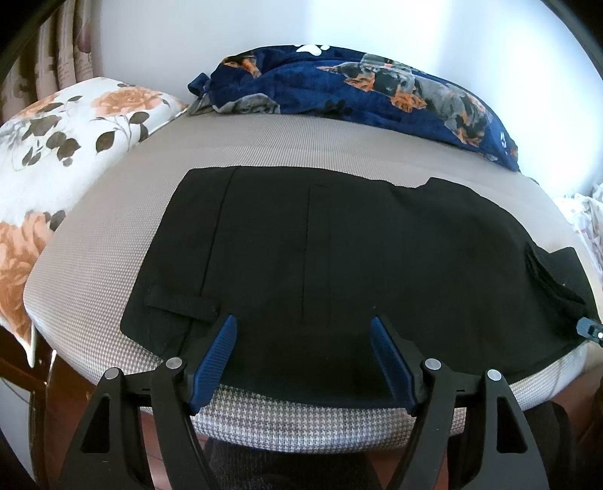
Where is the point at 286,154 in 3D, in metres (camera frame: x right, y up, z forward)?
(-0.020, 0.135, 0.291)

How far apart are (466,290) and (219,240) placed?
189 millimetres

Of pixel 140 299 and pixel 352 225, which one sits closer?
pixel 140 299

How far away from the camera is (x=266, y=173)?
0.18 metres

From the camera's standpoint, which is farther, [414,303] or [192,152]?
[192,152]

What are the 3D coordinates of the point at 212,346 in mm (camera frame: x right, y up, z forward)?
(-35, -36, 80)

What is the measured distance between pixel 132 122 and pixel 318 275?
463 millimetres

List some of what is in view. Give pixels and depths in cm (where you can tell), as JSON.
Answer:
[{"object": "grey mattress", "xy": [113, 234], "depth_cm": 18.2}, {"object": "navy dog-print blanket", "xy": [358, 87], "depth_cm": 36.4}, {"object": "floral pillow", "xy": [57, 151]}]

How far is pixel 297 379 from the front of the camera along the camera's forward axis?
0.11 m

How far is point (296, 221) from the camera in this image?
0.536 ft

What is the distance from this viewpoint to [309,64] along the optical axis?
0.37 metres

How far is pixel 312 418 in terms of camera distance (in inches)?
4.14

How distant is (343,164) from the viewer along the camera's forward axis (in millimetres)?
284

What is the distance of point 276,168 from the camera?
0.633 feet

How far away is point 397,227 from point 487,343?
0.395 feet

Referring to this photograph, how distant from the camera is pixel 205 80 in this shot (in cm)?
45.7

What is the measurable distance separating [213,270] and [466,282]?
0.19 meters

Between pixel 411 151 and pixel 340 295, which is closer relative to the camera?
pixel 340 295
